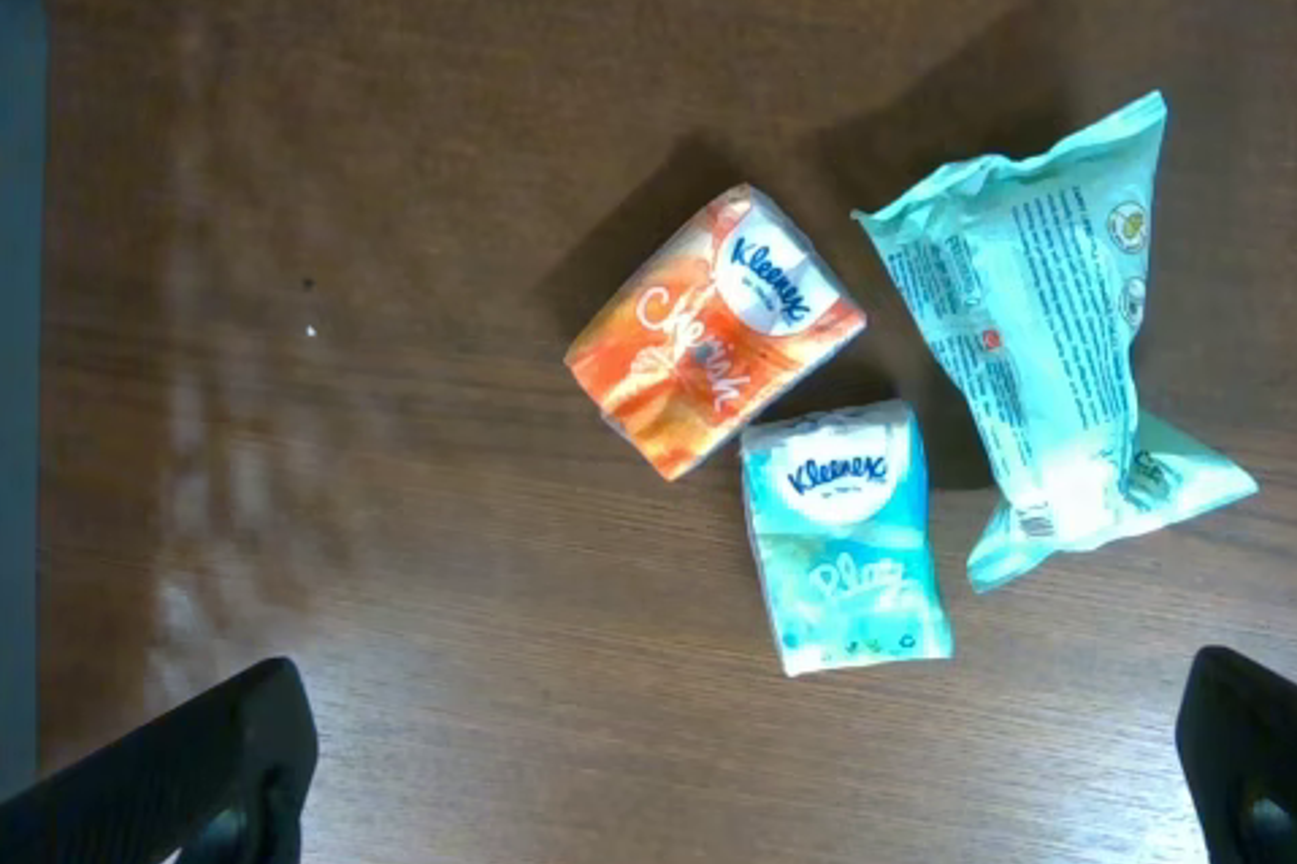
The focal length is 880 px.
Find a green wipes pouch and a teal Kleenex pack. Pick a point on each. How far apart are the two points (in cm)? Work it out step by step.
Green wipes pouch: pixel (1011, 239), depth ≈ 22.1 cm
Teal Kleenex pack: pixel (838, 483), depth ≈ 25.1 cm
Offset across the image ≈ 7.6 cm
Depth offset = 25.1 − 22.1 = 3.0 cm
Total distance = √(offset across the image² + depth offset²) = √(7.6² + 3.0²) = 8.2 cm
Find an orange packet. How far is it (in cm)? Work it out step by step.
Location: (729, 318)
Edge pixels: (601, 415), (810, 247)
Span in the image = √((810 − 601)² + (415 − 247)²) = 268 px
Actual span ≈ 7.8 cm
Depth = focal length × actual span ÷ span in the image = 880 × 7.8 ÷ 268 = 25.6 cm
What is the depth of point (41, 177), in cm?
28.2
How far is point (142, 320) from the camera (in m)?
0.29
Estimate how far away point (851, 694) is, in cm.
29.6
